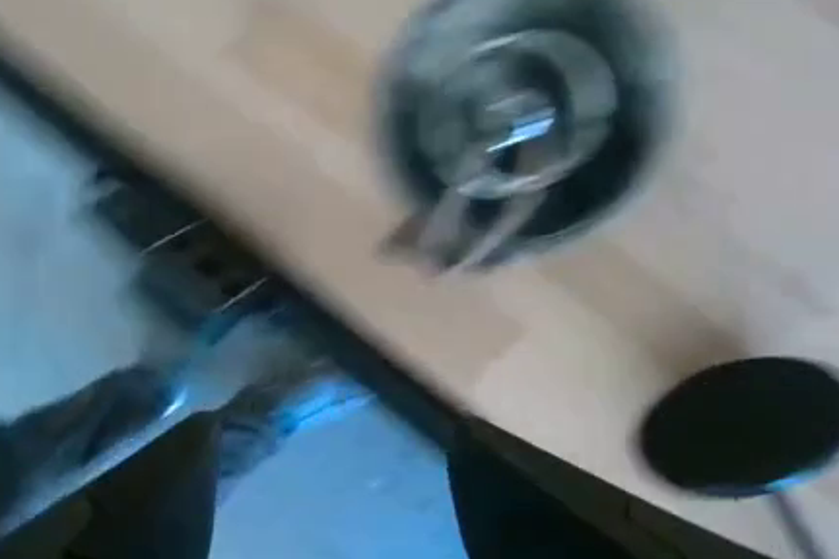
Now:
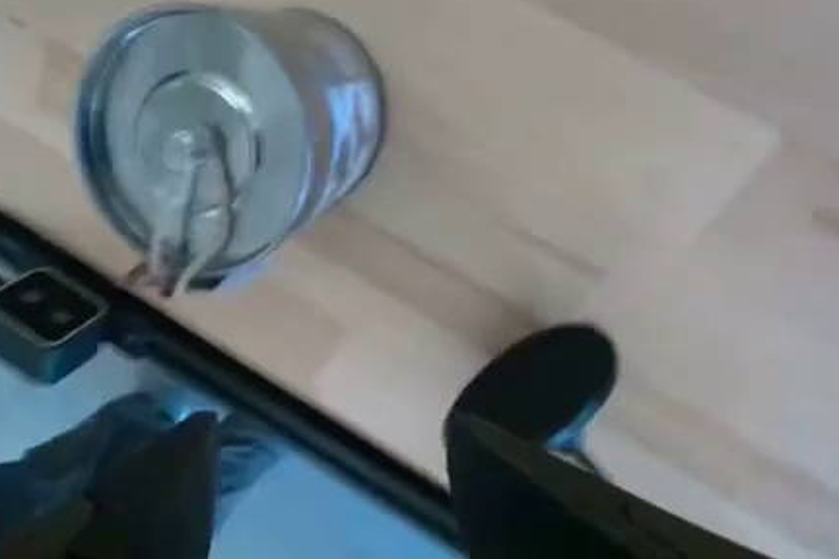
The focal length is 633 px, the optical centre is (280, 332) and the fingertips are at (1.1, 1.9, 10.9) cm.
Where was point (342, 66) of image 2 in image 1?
[665, 56]
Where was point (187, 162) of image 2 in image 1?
[508, 130]
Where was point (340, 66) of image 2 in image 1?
[665, 56]
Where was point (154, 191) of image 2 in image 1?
[461, 155]
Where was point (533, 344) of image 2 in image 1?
[737, 376]
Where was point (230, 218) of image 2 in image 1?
[543, 198]
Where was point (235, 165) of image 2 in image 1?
[565, 142]
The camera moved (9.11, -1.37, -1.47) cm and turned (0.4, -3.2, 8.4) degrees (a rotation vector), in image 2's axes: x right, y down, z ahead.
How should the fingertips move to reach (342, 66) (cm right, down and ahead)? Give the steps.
In image 1: (665, 56)
Lens distortion: small
Without the rotation = (665, 56) rotated by (-0.4, 3.2, -8.4) degrees = (667, -6)
Shift in x = 667 - 342 = 325 px
Pixels from centre = 667 - 280 = 387 px
Depth = (focal length · move right - pixels from centre · move ahead) / shift = (633 · 9.11 - 387 · (-1.47)) / 325 = (5766.63 - (-568.89)) / 325 = 6335.52 / 325 = 19.5 cm
Right of the camera = (x - centre x) · depth / focal length = (342 - 280) · 19.5 / 633 = 1.9 cm
Down from the camera = (y - centre y) · depth / focal length = (66 - 332) · 19.5 / 633 = -8.2 cm
From the fingertips = (right, down, depth) - fingertips = (1.9, -8.2, 19.5) - (1.1, 1.9, 10.9) = (0.8, -10.1, 8.6) cm
Would closing now pinch that exact spot? no
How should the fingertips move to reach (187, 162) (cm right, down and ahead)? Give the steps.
In image 1: (508, 130)
Lens distortion: small
Without the rotation = (508, 130) rotated by (-0.4, 3.2, -8.4) degrees = (515, 96)
Shift in x = 515 - 187 = 328 px
Pixels from centre = 515 - 280 = 235 px
Depth = (focal length · move right - pixels from centre · move ahead) / shift = (633 · 9.11 - 235 · (-1.47)) / 328 = (5766.63 - (-345.45)) / 328 = 6112.08 / 328 = 18.6 cm
Right of the camera = (x - centre x) · depth / focal length = (187 - 280) · 18.6 / 633 = -2.7 cm
Down from the camera = (y - centre y) · depth / focal length = (162 - 332) · 18.6 / 633 = -5.0 cm
From the fingertips = (right, down, depth) - fingertips = (-2.7, -5.0, 18.6) - (1.1, 1.9, 10.9) = (-3.8, -6.9, 7.7) cm
Would closing now pinch that exact spot? no
